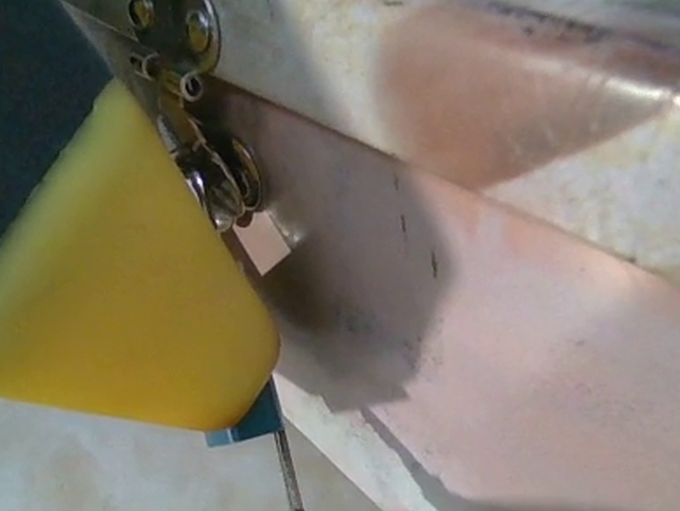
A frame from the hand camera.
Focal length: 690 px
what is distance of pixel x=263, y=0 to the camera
Somewhere near 7.6 cm.
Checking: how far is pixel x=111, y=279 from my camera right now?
6.9 cm.
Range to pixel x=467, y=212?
It's roughly 6.8 cm from the lens.
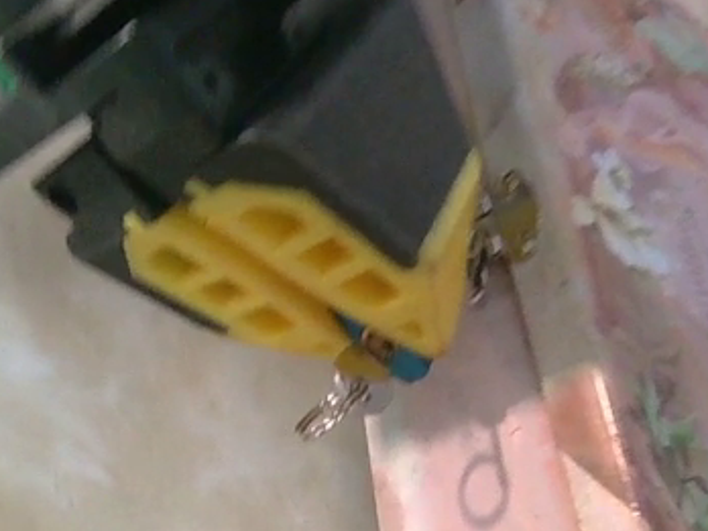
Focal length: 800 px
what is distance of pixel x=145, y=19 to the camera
Somewhere near 10.8 cm.
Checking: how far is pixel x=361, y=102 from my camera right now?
12.8 cm.
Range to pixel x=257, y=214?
It's roughly 13.0 cm from the lens.
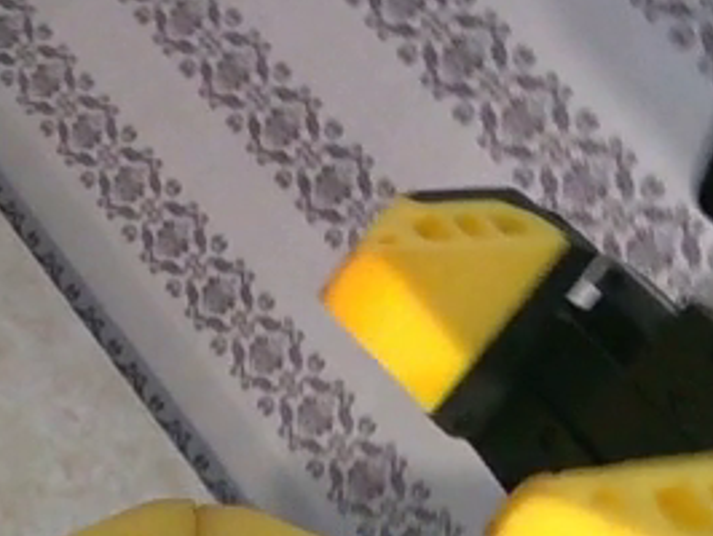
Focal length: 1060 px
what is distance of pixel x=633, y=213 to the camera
Somewhere near 72.9 cm.
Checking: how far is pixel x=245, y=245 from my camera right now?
82.6 cm.
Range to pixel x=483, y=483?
It's roughly 78.5 cm from the lens.
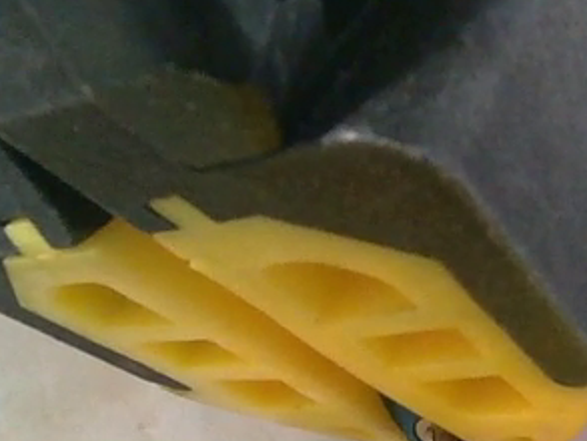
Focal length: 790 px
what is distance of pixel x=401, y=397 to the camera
Somewhere near 7.6 cm.
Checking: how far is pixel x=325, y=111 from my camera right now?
4.3 cm.
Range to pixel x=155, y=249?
It's roughly 6.5 cm from the lens.
